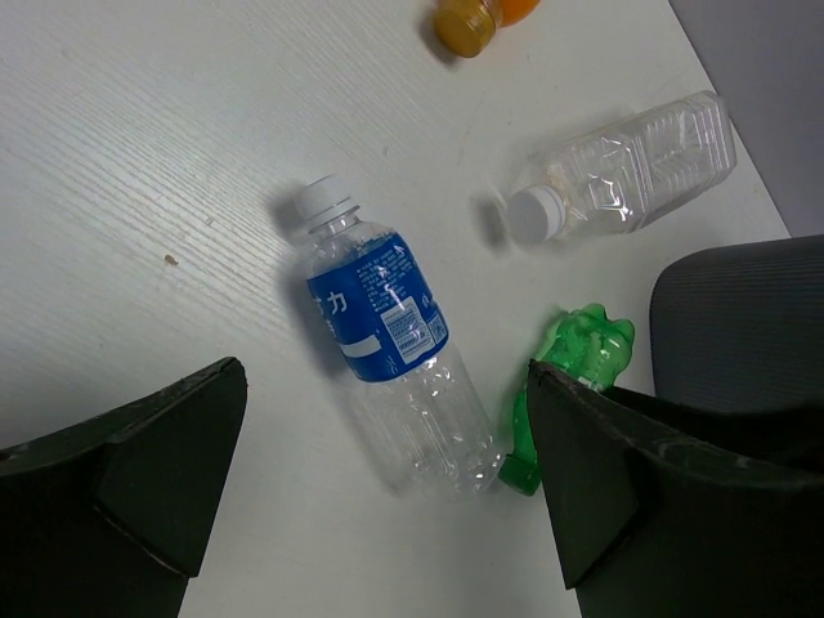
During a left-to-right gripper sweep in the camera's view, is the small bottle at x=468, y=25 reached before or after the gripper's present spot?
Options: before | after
after
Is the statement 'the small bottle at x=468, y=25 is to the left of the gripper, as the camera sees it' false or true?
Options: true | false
false
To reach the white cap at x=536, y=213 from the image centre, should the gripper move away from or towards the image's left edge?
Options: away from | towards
away from
